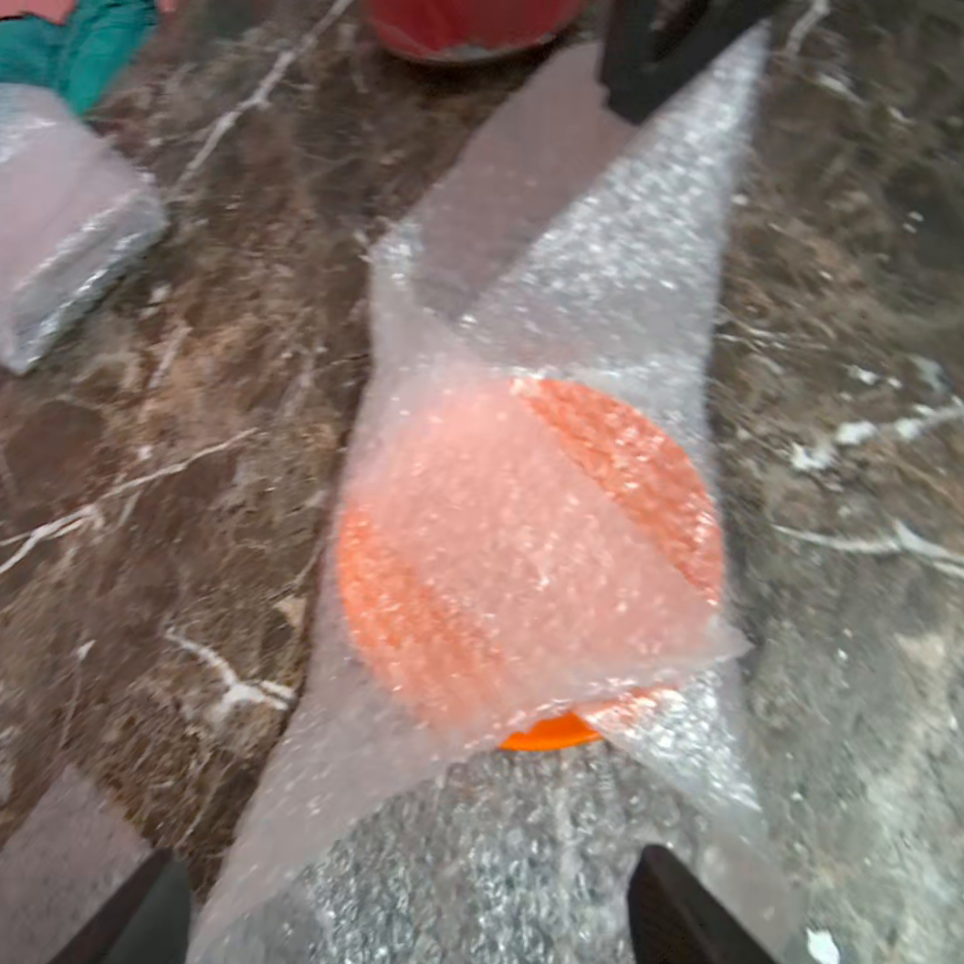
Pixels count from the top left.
Q: How far is the bubble wrap sheet near column 412, row 948 in front of your fingers, counting only the direction they point?
A: 6.9 cm
Q: The bubble wrap sheet near column 412, row 948: how far above or below the gripper axis, as the wrist camera sees it?
A: 13.3 cm down
Q: Is the bubble wrap sheet near column 412, row 948 left or right of the gripper, and by how much?
A: 0.2 cm to the right
